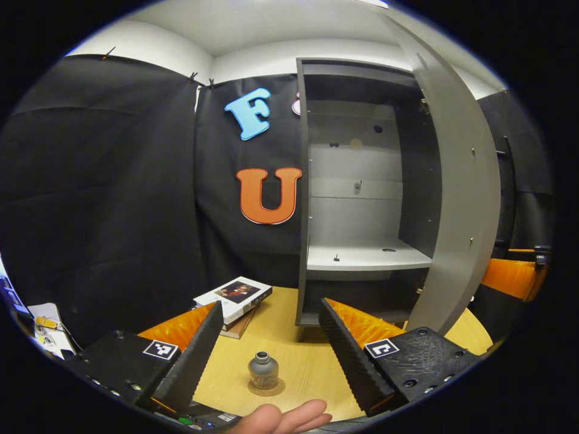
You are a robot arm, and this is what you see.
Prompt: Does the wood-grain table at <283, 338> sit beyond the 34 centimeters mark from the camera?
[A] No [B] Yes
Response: B

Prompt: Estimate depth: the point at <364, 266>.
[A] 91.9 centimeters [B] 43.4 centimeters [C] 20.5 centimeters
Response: B

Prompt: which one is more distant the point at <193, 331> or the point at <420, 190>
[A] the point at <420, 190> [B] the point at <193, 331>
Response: A

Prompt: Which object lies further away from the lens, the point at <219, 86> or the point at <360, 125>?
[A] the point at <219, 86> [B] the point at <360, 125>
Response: A

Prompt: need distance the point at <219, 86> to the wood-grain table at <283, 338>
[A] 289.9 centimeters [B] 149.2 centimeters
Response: B

